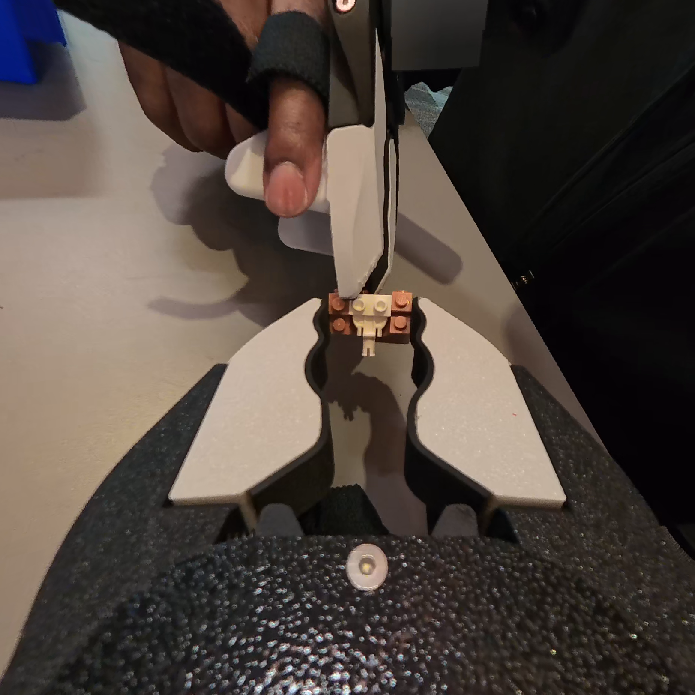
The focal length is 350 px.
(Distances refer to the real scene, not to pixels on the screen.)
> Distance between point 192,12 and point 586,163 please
23.4 centimeters
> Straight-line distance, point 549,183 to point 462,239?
7.2 centimeters
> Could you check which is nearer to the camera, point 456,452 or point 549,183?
point 456,452
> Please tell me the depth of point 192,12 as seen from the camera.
9.0 centimeters
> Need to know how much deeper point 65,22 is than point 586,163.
3.5 centimeters
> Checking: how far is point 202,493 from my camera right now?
6.5 centimeters
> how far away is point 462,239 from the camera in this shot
27.7 centimeters
